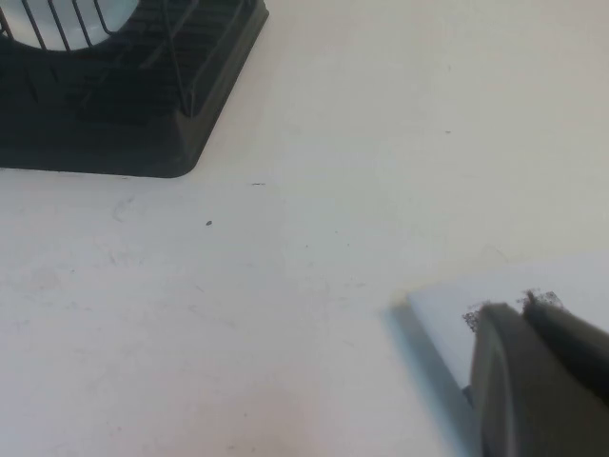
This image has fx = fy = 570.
Q: So how far away from us is point (297, 255) in this picture (cm)? A rough figure will do.
A: 32 cm.
Q: Which object has the greater depth, point (403, 435) or point (441, 112)?
A: Point (441, 112).
Q: Using depth, how far is point (457, 415) from point (208, 155) (cm)? A rough figure will do.
A: 24 cm.
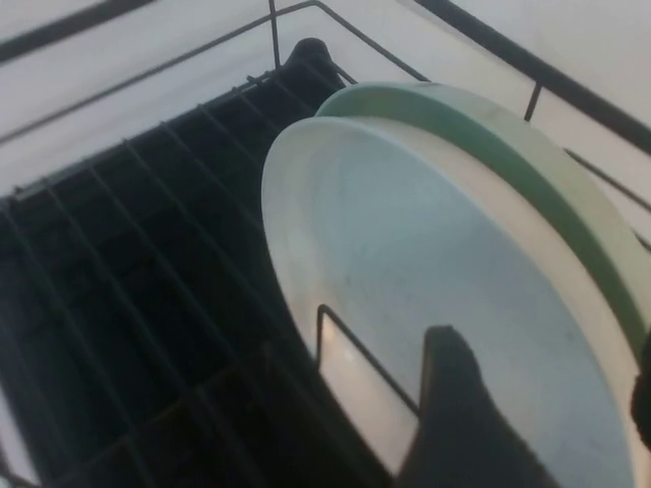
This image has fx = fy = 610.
Q: So how far away from us is point (457, 472) in this picture (cm)? A rough figure will do.
A: 7 cm.
Q: Which object has the greater depth, point (149, 107) or point (463, 405)?
A: Point (149, 107).
Q: Using depth, how far is point (463, 405) from point (401, 455) (cm)? A rough figure will do.
A: 23 cm.
